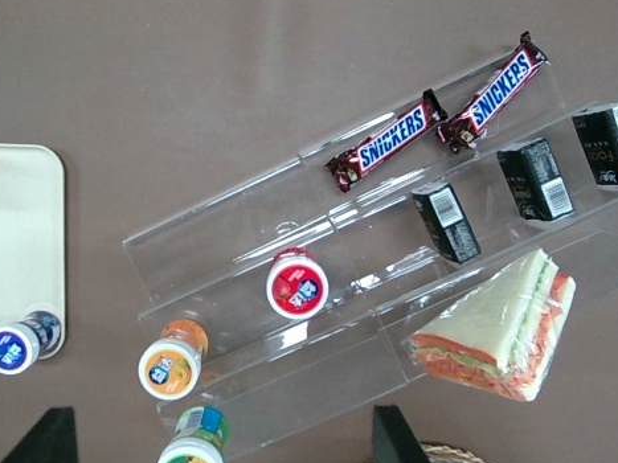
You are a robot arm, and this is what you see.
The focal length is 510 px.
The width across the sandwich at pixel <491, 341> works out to 127 mm.
